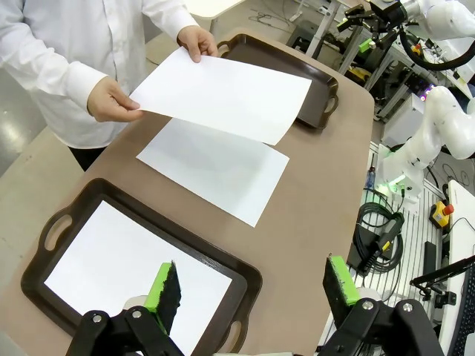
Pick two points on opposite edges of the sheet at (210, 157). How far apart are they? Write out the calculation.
True size ≈ 29.7 cm
Edge pixels: (161, 129), (272, 192)
Size in pixels = √((272 - 161)² + (192 - 129)²) = 128 px
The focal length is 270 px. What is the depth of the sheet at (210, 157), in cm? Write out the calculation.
Depth = focal length · true size / size in pixels = 270 · 29.7 / 128 = 62.6 cm
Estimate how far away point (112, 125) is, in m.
0.653
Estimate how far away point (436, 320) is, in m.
0.658
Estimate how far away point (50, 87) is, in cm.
40.4
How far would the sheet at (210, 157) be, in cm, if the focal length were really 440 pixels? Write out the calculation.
Depth = focal length · true size / size in pixels = 440 · 29.7 / 128 = 102.1 cm
